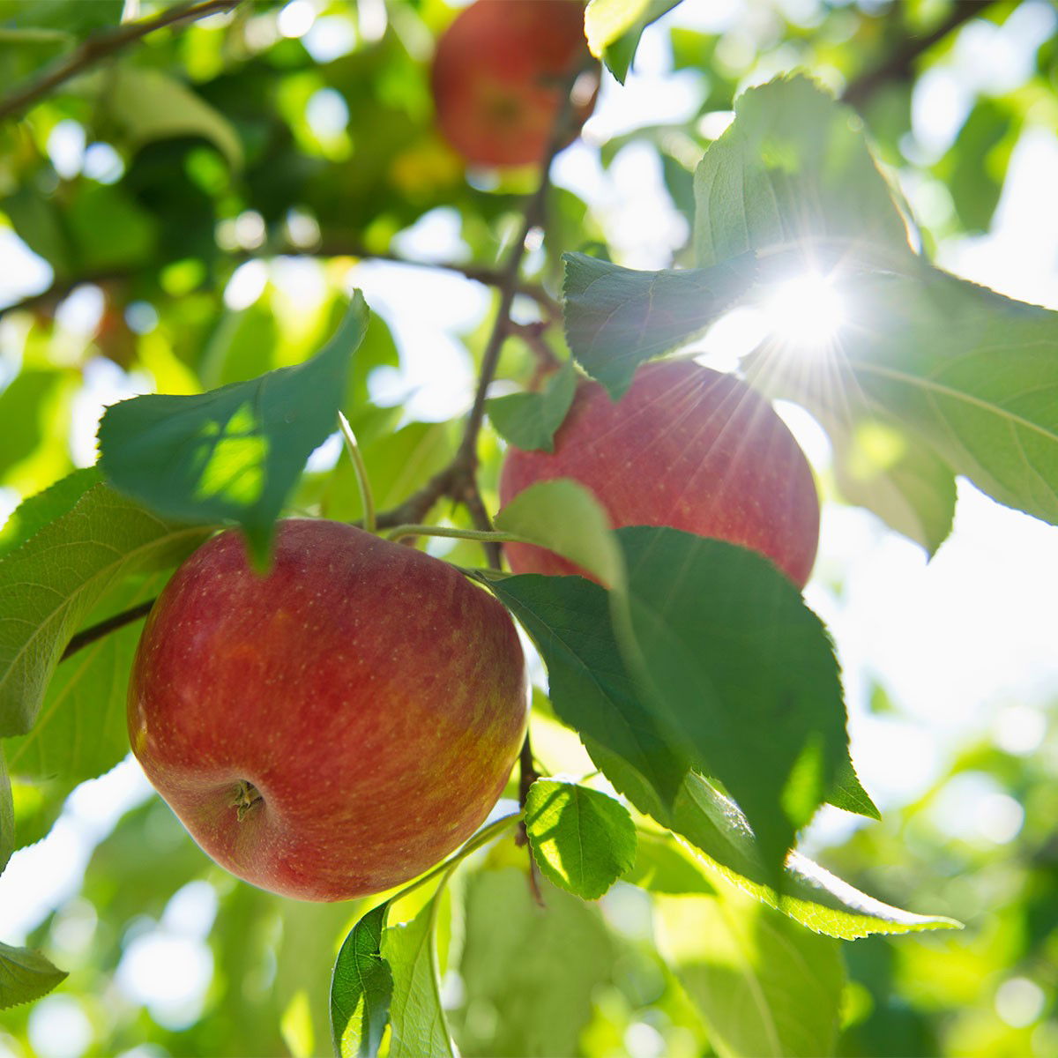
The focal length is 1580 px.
Nearer to camera: pixel (236,649), or the sunlit leaf @ (231,440)?
sunlit leaf @ (231,440)
What's the depth to the red apple @ (328,709) (metres)? Just the number.
0.317
pixel (616,824) or pixel (804,778) nearer to camera
pixel (804,778)
How far away from the viewer does pixel (883,242) sit (metres)? Just the number.
0.330
distance from the sunlit leaf @ (231,440) to the red apple @ (328,709) (metres)? Just the number.
0.068
